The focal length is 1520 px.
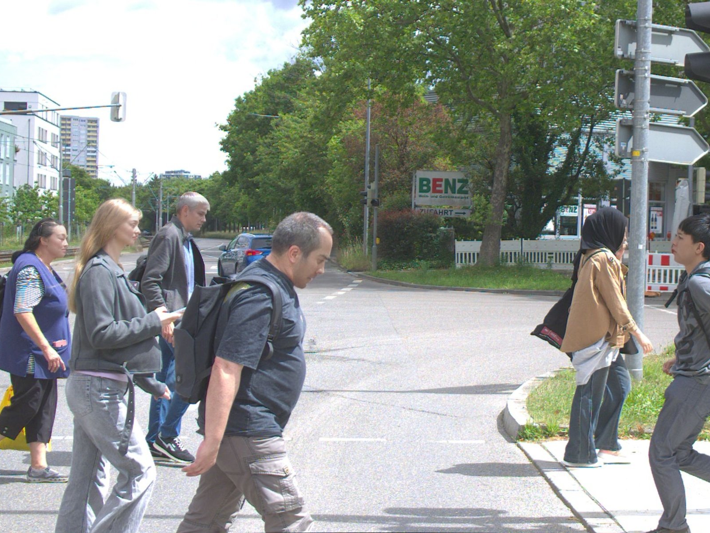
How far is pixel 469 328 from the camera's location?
935 inches

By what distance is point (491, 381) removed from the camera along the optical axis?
50.8 ft

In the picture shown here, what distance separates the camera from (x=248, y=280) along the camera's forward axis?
5445 millimetres

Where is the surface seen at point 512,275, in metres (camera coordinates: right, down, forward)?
(4.60, 0.25, 44.48)

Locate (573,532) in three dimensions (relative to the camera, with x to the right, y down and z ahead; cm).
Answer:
(114, 137, 790)

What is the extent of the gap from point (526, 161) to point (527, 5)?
9717 millimetres

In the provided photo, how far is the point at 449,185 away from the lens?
181ft

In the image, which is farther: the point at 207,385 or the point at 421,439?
the point at 421,439

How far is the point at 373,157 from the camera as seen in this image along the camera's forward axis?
61.6 metres

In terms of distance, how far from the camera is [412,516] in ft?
27.3

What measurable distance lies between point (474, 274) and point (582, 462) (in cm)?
3578

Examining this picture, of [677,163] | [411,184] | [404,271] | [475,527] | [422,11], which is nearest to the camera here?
[475,527]

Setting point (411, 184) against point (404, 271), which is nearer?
point (404, 271)

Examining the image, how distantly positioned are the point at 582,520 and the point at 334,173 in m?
57.0

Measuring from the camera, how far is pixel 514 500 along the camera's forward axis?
29.1 ft

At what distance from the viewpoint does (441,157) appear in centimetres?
5247

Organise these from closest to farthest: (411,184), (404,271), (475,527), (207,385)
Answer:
1. (207,385)
2. (475,527)
3. (404,271)
4. (411,184)

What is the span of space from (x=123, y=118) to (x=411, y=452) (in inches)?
1717

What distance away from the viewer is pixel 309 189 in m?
75.6

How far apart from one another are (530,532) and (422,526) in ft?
1.93

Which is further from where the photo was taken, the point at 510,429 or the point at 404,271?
the point at 404,271

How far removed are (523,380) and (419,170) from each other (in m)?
44.3

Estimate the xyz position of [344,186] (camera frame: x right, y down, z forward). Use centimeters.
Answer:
(-46, -331, 6351)
